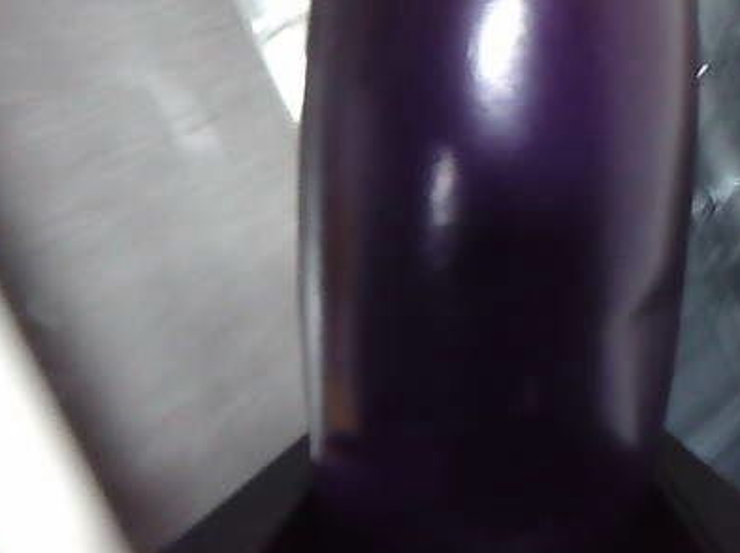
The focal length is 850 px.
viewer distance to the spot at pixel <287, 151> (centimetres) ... 27.5
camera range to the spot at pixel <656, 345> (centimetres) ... 8.1
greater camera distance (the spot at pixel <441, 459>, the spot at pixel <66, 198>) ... spot at pixel <66, 198>
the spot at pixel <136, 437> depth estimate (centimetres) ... 25.1
